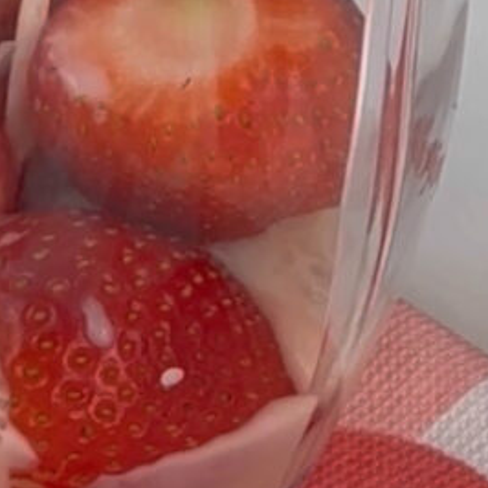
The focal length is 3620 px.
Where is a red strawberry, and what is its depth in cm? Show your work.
Position in the image: (204, 87)
Endpoints: (30, 87), (358, 81)
Apparent size = √((358 - 30)² + (87 - 81)²) = 328 px
Real size ≈ 3.4 cm
Distance from the camera = focal length · real size / apparent size = 3620 · 3.4 / 328 = 37.5 cm
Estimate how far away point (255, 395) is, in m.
0.377
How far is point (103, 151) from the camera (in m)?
0.375
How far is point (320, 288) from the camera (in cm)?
38.6
